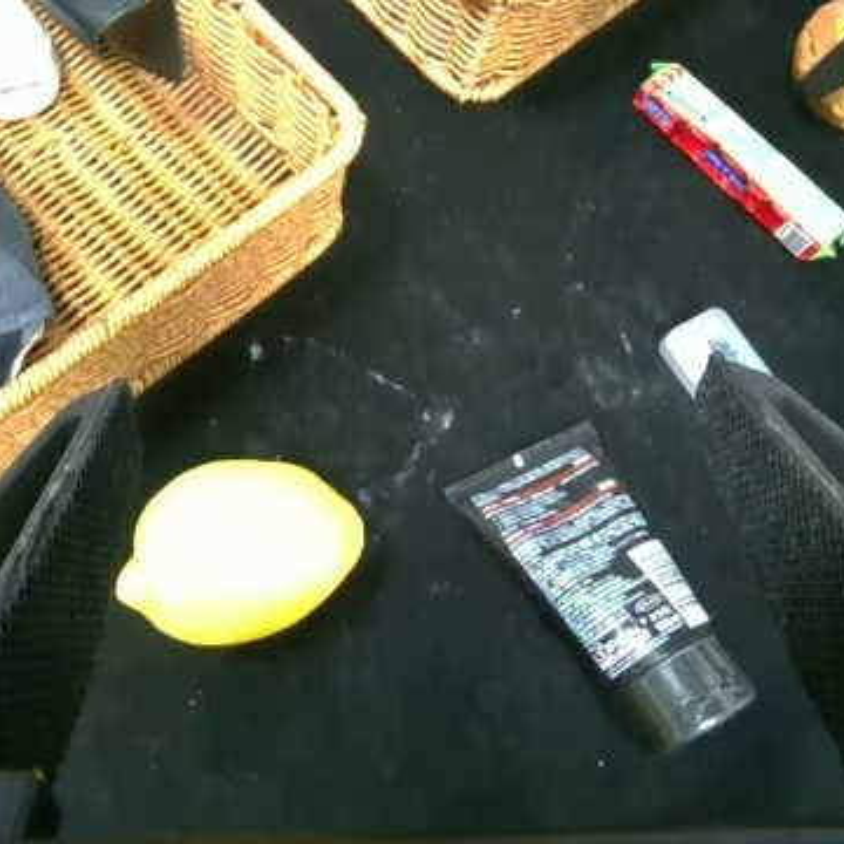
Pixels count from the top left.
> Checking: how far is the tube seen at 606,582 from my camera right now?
0.292 metres
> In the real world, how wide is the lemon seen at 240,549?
0.069 metres
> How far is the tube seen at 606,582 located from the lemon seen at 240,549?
0.142 metres
